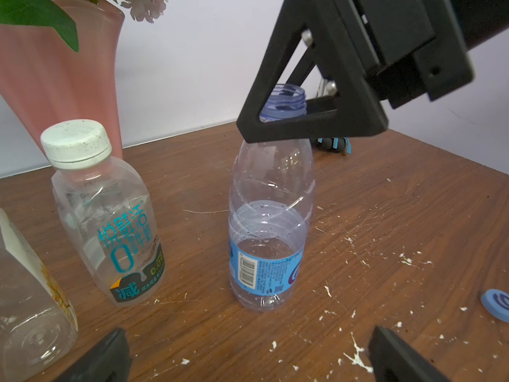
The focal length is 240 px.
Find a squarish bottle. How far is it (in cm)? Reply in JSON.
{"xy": [272, 190], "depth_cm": 16.8}
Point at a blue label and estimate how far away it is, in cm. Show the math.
Location: (264, 277)
Edges: (230, 266), (297, 273)
Span in the image = sqrt((297 - 230)^2 + (273 - 266)^2) = 67 px
Actual span ≈ 6.1 cm
Distance from the camera = focal length * actual span / span in the image = 240 * 6.1 / 67 = 21.9 cm
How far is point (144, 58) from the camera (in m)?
0.471
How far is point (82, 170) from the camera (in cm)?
16.9
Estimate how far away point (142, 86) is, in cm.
49.4
